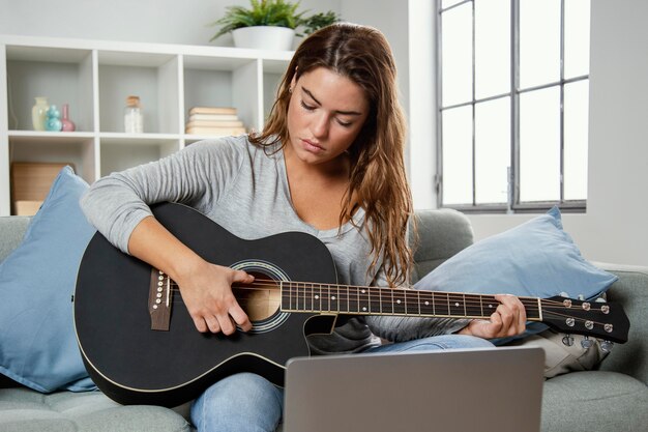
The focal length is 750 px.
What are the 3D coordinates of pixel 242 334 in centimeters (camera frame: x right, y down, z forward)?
(-15, 22, 141)

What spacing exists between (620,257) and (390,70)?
1.44m

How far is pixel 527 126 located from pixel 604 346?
2.06 meters

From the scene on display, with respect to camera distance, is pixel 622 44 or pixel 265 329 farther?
pixel 622 44

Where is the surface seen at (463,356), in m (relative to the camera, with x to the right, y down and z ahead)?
(0.18, 0.18, 0.98)

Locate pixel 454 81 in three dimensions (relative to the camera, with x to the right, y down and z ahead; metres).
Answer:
(0.71, -0.73, 4.04)

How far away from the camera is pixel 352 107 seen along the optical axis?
5.20ft

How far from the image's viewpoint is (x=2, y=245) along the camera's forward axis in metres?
1.85

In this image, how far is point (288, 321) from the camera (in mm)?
1437

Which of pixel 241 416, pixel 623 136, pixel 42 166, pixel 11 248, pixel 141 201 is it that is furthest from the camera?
pixel 42 166

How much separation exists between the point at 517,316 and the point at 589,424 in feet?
1.14

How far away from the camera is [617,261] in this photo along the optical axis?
2.67 m

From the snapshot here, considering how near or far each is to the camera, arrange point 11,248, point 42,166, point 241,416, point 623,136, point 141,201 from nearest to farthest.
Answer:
point 241,416
point 141,201
point 11,248
point 623,136
point 42,166

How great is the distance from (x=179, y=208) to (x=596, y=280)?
1.02m

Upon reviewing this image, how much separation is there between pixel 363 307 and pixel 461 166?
2631mm

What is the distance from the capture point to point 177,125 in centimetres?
388

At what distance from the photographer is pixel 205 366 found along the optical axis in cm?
137

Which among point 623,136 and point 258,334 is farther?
point 623,136

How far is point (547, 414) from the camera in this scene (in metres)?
1.62

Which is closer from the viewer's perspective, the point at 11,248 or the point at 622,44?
the point at 11,248

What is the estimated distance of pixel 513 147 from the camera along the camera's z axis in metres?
3.52

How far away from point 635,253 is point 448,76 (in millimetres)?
1768

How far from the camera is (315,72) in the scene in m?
1.59
